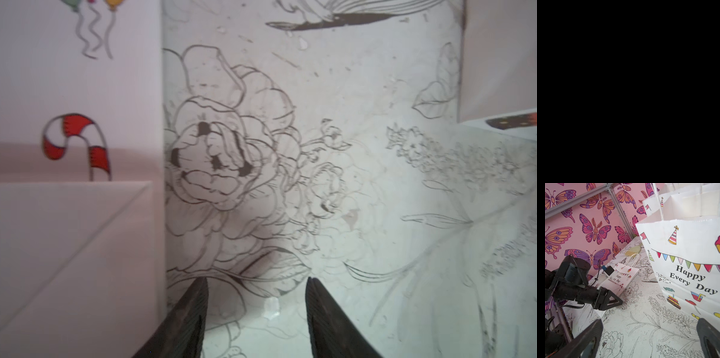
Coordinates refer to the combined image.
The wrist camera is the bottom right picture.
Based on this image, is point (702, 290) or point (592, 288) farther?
point (592, 288)

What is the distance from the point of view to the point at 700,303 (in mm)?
190

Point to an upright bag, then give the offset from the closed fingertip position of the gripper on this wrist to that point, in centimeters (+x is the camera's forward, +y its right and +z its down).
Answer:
[708,273], offset (3.5, 9.6, -4.4)

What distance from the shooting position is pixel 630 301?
426mm

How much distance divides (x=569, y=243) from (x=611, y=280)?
35.2 centimetres

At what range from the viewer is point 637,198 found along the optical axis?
662mm

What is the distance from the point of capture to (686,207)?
210mm

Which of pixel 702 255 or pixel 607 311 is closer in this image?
pixel 702 255

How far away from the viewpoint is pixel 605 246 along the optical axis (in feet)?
2.741

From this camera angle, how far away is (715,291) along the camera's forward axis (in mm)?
138

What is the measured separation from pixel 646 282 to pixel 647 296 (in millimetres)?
74

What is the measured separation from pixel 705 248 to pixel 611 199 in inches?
34.36

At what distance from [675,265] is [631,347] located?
0.275 m

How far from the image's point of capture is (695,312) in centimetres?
23.9

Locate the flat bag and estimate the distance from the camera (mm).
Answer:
[623,273], 579 mm

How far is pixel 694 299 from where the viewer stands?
19.9cm

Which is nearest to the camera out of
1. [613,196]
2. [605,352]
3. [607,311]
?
[605,352]

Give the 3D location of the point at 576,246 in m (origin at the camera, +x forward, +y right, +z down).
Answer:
(0.718, -0.360, -0.148)

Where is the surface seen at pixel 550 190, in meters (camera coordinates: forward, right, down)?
(0.602, -0.427, -0.400)
